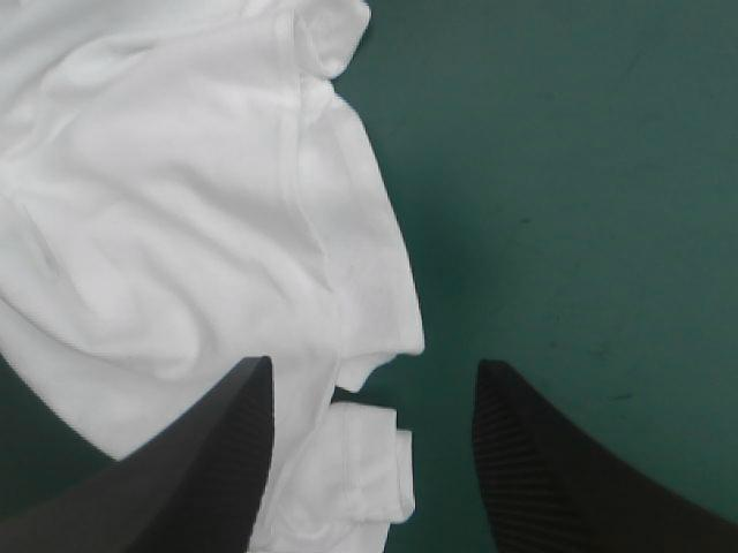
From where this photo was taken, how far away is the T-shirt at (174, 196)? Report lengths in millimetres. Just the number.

259

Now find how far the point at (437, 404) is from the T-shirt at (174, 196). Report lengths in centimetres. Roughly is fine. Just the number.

15

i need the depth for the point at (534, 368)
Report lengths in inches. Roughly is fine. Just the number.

10

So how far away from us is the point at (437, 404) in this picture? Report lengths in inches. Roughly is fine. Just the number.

10

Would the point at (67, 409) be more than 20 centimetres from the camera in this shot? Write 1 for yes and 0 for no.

1

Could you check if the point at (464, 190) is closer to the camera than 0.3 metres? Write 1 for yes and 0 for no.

1

